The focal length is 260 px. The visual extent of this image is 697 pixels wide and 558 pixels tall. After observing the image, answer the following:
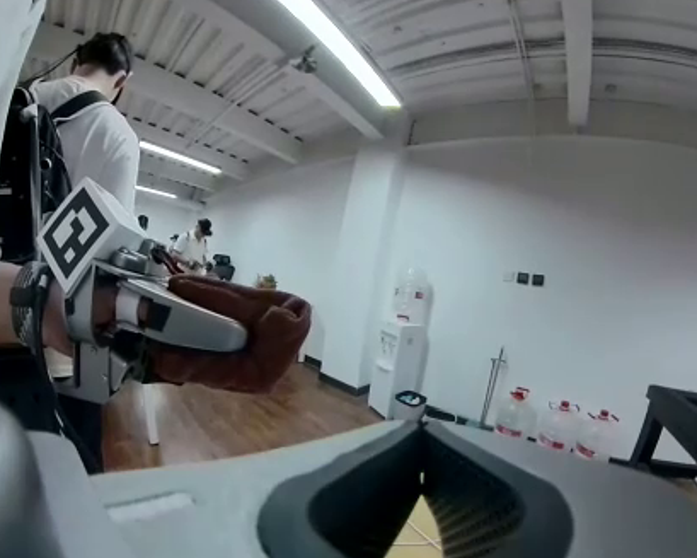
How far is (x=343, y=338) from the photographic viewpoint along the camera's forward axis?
2.28 m

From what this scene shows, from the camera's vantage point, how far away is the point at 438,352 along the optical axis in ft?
5.93

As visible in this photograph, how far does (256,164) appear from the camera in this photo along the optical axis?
13.891 feet

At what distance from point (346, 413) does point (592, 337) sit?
178.9cm

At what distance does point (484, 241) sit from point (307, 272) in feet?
6.30

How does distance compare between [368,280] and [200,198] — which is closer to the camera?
[368,280]

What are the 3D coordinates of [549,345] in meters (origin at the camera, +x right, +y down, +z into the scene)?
(1.236, 0.415, 1.256)

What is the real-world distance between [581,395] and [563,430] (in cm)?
25.6

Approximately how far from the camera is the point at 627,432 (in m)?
0.78

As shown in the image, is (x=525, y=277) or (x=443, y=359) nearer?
(x=525, y=277)

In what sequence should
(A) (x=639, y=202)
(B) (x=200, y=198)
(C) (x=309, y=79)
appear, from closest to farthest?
1. (A) (x=639, y=202)
2. (C) (x=309, y=79)
3. (B) (x=200, y=198)

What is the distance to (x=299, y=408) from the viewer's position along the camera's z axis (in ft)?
6.08

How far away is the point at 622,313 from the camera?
95.2 centimetres

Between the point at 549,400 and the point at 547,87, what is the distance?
2.19m

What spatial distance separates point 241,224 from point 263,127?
165.4 centimetres

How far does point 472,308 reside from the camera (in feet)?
5.45

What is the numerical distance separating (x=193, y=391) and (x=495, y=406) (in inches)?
88.90

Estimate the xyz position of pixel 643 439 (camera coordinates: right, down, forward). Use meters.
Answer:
(0.668, 0.386, 0.285)

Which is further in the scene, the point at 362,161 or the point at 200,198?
the point at 200,198

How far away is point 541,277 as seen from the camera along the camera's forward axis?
1349 mm

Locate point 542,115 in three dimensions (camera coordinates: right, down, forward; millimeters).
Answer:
(1325, -1255, 1373)

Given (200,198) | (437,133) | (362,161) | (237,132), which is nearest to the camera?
(437,133)

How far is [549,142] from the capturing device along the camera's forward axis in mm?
1343
